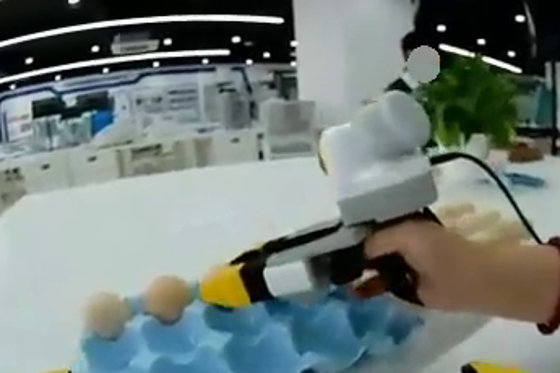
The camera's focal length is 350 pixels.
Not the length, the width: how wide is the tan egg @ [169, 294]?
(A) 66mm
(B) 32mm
B
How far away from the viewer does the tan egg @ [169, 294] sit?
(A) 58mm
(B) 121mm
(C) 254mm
C
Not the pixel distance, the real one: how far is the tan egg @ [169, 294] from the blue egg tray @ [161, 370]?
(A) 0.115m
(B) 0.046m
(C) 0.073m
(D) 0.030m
C
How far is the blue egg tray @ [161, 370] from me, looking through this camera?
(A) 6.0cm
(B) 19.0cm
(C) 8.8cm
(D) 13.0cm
B
